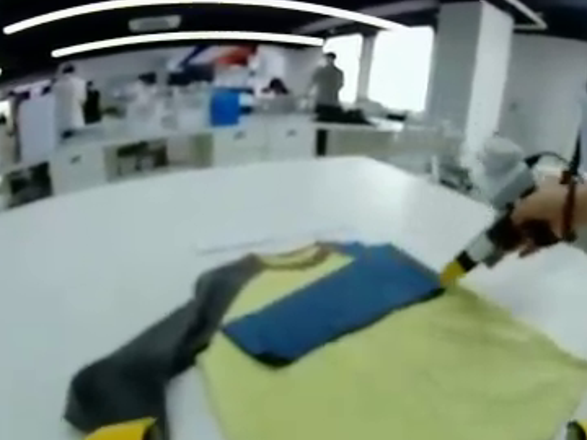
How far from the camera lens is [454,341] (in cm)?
33.2

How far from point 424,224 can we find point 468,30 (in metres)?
4.35

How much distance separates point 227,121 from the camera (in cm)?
252.0

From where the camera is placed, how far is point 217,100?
2.45m

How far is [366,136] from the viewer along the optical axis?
3317 millimetres

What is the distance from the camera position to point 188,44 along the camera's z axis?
6.01 meters

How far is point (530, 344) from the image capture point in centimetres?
31.6

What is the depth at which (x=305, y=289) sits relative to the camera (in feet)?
1.42

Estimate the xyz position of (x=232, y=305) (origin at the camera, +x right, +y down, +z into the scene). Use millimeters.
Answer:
(-75, 98, 400)

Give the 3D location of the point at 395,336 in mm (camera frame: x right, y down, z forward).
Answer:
(108, 124, 344)

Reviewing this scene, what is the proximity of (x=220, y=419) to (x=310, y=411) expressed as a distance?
0.08 meters

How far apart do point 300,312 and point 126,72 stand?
7.03 metres

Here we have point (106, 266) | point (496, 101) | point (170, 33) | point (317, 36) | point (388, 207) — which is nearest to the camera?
point (106, 266)

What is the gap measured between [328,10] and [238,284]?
5852 millimetres

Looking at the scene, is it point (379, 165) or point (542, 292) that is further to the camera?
point (379, 165)

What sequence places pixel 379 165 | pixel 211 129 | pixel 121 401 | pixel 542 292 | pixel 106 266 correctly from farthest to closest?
pixel 211 129 → pixel 379 165 → pixel 106 266 → pixel 542 292 → pixel 121 401

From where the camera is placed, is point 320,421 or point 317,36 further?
point 317,36

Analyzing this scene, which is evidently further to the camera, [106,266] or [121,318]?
[106,266]

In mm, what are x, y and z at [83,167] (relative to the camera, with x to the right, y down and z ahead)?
(-1410, -406, 1996)

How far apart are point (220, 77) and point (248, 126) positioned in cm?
438.7

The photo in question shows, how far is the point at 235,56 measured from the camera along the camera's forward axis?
6.21 meters

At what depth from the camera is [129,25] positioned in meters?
5.15

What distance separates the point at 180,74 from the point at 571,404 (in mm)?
7012
